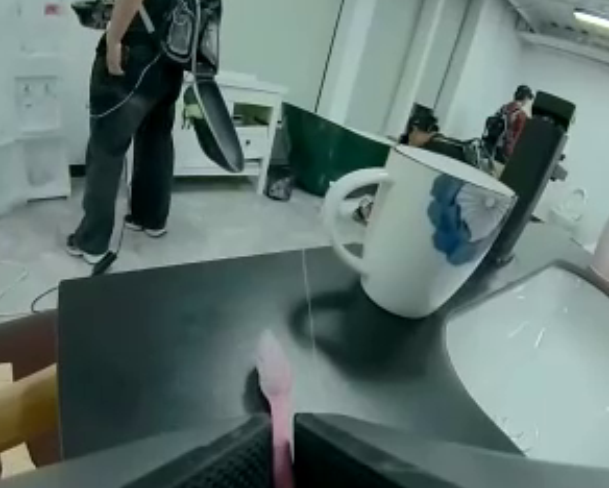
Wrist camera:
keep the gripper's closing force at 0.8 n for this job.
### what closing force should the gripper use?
0.8 n

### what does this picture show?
it's a gripper's view of a table with a floral mug, a white dish and a slim pink object, with people in the room behind.

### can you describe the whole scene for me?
a gripper is over a dark tabletop, with a pink utensil-like object between its jaws and some tableware nearby. behind it is a bright room with white furniture and a green container. a few people are around, including one standing with gear on their back.

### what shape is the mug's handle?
a curved loop

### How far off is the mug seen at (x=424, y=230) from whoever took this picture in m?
Around 0.16 m

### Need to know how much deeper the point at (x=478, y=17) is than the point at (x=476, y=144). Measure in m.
Around 1.37 m

